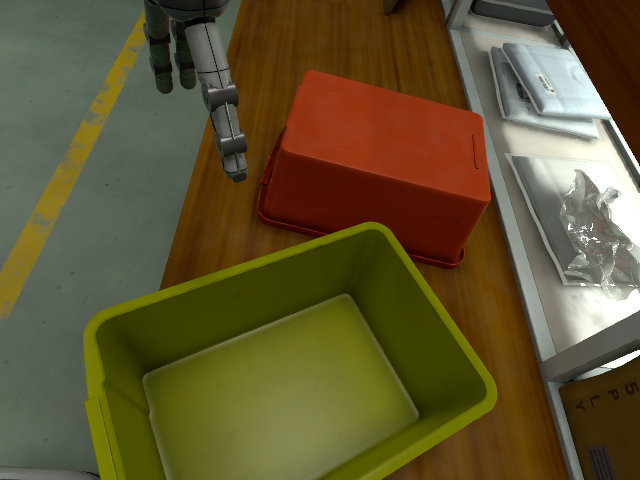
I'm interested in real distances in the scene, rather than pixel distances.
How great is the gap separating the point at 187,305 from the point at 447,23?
41.63 inches

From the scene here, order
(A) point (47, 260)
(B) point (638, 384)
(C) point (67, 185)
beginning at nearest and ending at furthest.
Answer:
1. (B) point (638, 384)
2. (A) point (47, 260)
3. (C) point (67, 185)

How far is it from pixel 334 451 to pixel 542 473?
26.3 cm

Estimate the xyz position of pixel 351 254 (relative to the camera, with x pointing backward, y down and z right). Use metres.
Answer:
(-0.524, 0.018, 0.040)

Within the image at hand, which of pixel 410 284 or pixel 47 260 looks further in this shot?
pixel 47 260

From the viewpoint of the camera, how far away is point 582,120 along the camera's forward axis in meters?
0.910

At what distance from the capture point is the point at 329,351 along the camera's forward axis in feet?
1.803

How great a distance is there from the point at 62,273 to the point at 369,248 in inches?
52.00

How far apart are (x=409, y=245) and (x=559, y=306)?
0.252 metres

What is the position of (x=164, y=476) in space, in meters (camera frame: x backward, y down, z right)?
(-0.439, 0.250, -0.165)

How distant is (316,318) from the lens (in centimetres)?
57.3

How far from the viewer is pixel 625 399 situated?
46.3 cm

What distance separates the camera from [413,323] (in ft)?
1.609

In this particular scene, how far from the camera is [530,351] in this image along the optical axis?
60.6 cm

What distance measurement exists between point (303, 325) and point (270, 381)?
8.6 cm

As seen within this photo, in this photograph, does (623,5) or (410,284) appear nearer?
(410,284)

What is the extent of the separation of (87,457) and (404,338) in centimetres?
109.4

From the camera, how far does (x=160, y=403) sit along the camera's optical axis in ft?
1.574

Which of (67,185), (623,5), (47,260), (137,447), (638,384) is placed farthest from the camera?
(67,185)

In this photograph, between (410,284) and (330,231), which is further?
(330,231)

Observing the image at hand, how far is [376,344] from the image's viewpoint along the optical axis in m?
0.567

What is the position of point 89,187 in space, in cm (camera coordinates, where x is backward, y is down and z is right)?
(-165.2, -20.9, -91.8)

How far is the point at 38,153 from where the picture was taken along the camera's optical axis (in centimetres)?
170.3
